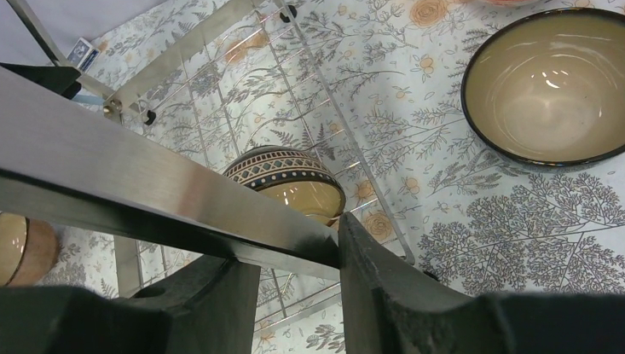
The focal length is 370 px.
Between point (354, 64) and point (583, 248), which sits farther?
point (354, 64)

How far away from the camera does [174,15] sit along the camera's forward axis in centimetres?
61.8

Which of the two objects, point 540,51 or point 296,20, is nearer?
point 540,51

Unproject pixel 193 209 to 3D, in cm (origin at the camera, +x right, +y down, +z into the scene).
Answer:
(-2.6, 0.7, 8.0)

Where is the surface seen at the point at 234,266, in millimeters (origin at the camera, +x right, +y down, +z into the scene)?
(-21, 25, 100)

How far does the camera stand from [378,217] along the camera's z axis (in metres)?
0.357

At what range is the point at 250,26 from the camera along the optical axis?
20.62 inches

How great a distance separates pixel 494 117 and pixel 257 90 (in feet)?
0.935

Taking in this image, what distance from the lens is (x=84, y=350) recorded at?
3.8cm

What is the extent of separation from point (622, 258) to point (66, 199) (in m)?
0.341

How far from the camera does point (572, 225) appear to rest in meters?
0.289

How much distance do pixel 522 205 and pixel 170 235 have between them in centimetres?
30.5

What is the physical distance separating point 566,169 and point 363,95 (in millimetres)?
200

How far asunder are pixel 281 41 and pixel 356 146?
198mm

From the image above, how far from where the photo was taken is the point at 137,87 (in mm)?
574

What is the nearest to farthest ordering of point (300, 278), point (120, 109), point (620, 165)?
point (620, 165)
point (300, 278)
point (120, 109)

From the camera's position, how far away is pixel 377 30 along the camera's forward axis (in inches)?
16.72

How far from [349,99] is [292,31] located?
14.4 cm

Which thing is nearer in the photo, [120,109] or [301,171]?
[301,171]

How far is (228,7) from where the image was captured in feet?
1.726

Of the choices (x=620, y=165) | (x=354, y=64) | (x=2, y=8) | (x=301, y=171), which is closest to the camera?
(x=301, y=171)

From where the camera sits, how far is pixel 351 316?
0.381 feet

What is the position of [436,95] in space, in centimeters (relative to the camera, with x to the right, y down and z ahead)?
(12.3, -8.1, 37.0)
